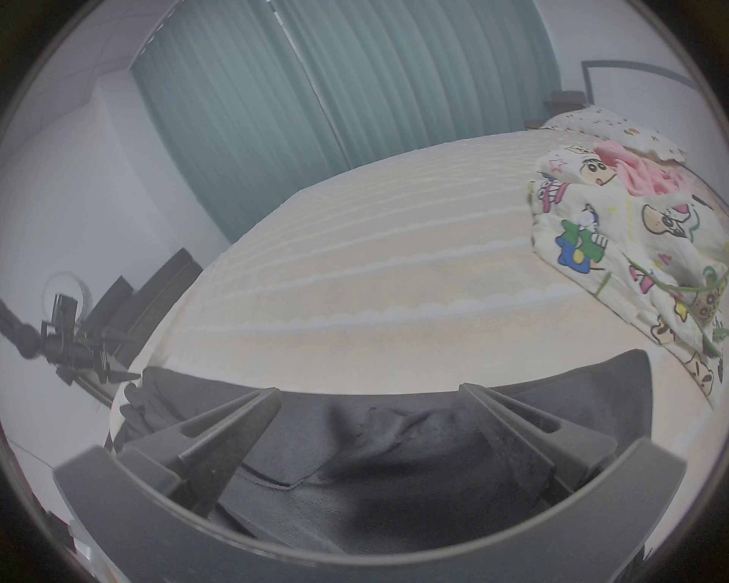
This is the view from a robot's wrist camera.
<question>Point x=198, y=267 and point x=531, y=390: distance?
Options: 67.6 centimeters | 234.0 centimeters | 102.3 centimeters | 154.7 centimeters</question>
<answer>234.0 centimeters</answer>
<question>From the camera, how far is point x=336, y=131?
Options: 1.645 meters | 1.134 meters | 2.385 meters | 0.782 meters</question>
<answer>1.134 meters</answer>
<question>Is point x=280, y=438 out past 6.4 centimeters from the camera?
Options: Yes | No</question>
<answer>Yes</answer>
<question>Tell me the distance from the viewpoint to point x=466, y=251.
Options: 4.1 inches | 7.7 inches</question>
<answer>7.7 inches</answer>
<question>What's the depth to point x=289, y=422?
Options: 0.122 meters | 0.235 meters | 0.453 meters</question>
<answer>0.122 meters</answer>
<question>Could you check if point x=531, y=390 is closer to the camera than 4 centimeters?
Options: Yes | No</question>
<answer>No</answer>
